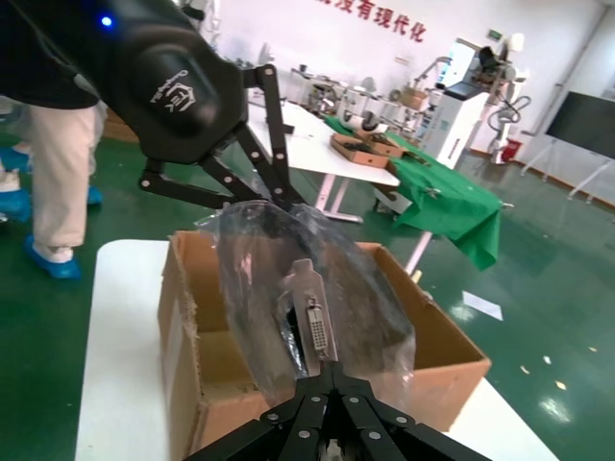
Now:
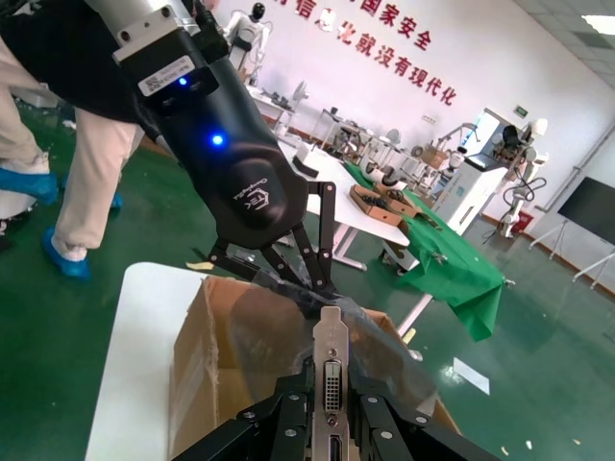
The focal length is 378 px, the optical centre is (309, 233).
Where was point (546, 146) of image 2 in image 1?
[525, 63]
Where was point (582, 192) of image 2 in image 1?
[567, 108]
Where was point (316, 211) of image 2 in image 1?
[298, 166]
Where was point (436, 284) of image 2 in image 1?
[433, 220]
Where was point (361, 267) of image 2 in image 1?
[357, 220]
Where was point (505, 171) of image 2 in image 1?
[487, 96]
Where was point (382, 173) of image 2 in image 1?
[361, 118]
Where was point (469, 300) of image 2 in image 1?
[469, 230]
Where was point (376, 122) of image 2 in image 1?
[348, 73]
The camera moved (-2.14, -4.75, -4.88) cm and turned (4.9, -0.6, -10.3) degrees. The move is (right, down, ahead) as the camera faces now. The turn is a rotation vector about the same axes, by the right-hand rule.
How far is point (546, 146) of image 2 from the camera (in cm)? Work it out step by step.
Match in image 1: (525, 63)
Lens distortion: small
With the camera's turn undone = (525, 63) rotated by (-4.9, 0.6, 10.3) degrees = (547, 140)
Parallax in y = 140 - 146 = -6 px, too small to triangulate
Depth ≈ 703.8 cm
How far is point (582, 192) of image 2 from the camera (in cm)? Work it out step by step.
Match in image 1: (567, 108)
Lens distortion: small
With the camera's turn undone = (567, 108) rotated by (-4.9, 0.6, 10.3) degrees = (583, 189)
Parallax in y = 189 - 192 = -3 px, too small to triangulate
Depth ≈ 623.4 cm
